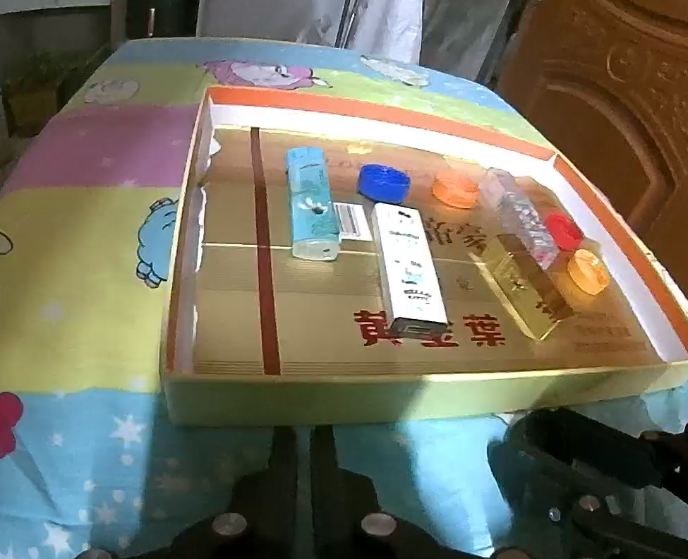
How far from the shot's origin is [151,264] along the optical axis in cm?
18.0

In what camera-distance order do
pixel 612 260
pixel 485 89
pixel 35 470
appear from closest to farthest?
pixel 35 470
pixel 612 260
pixel 485 89

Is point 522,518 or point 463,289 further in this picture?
point 463,289

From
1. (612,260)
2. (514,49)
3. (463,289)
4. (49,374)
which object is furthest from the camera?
(514,49)

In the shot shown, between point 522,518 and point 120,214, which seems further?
point 120,214

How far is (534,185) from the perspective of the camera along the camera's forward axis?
0.343m

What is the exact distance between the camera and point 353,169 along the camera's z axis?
275 mm

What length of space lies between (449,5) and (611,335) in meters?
1.663

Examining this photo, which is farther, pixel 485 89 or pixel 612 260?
pixel 485 89

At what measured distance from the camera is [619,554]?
8.1 cm

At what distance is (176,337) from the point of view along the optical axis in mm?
132

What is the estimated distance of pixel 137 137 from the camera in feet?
0.846

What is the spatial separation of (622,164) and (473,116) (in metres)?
0.411

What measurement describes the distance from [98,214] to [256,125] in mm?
135

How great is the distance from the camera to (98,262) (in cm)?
17.1

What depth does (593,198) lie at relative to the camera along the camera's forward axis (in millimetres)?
307

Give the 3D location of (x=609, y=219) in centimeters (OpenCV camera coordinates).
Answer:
(20.6, -5.2, 29.0)

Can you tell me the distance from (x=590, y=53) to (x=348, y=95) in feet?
2.223

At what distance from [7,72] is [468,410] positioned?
6.350 feet

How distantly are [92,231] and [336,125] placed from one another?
0.608 ft

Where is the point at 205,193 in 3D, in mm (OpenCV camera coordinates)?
(-71, -46, 217)

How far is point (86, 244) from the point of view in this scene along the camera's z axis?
0.177 meters

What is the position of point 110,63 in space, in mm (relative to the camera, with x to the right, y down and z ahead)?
(-243, -241, 378)
